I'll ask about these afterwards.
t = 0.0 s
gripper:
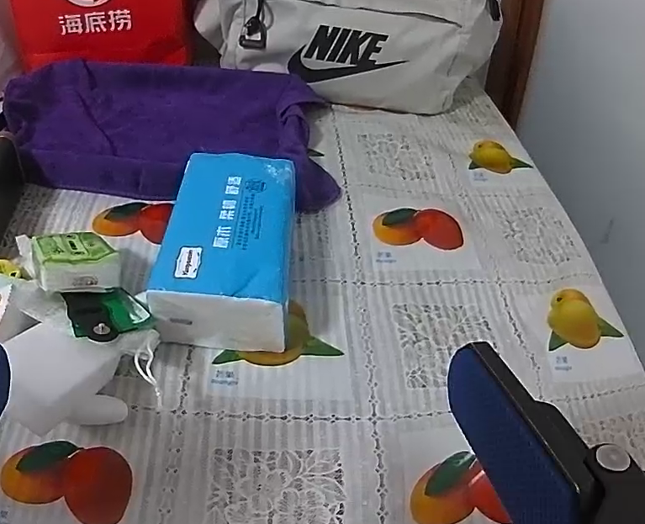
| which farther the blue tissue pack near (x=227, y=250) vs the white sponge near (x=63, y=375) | the blue tissue pack |
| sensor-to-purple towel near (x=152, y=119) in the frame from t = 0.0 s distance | 55 cm |
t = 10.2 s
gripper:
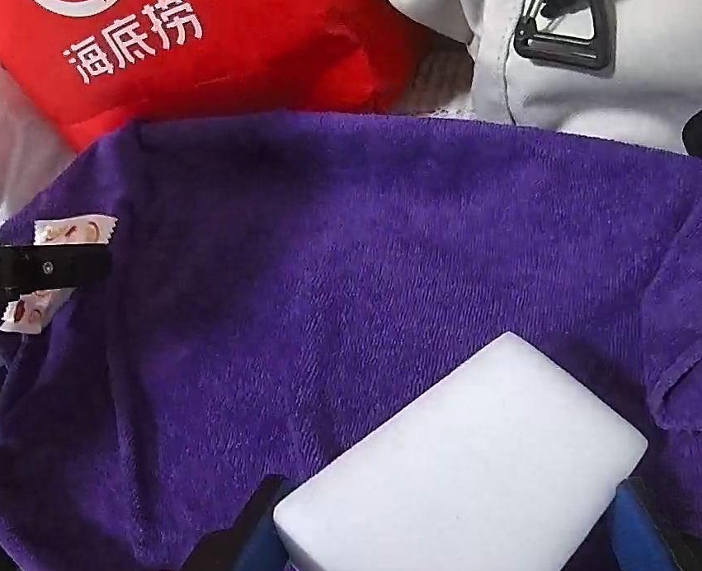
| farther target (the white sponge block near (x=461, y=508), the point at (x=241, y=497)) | the point at (x=241, y=497) |
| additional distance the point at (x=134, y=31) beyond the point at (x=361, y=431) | 5 cm |
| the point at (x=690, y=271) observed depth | 12 cm |
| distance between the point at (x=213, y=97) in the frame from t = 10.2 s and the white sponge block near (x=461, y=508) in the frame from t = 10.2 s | 22 cm |
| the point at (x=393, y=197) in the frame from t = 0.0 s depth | 49 cm |
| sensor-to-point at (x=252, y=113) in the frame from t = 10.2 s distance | 24 cm |
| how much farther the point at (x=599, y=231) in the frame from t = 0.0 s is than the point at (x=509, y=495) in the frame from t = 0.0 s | 54 cm |
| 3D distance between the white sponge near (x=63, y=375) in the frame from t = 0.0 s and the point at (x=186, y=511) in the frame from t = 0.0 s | 11 cm |
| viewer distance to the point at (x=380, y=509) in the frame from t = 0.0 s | 28 cm |
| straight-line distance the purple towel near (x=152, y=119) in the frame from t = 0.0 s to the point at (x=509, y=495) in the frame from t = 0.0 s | 55 cm |
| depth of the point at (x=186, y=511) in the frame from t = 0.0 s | 27 cm |
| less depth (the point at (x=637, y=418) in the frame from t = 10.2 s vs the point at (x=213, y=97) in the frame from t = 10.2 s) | the point at (x=637, y=418) in the frame from t = 10.2 s |
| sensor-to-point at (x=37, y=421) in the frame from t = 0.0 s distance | 26 cm |
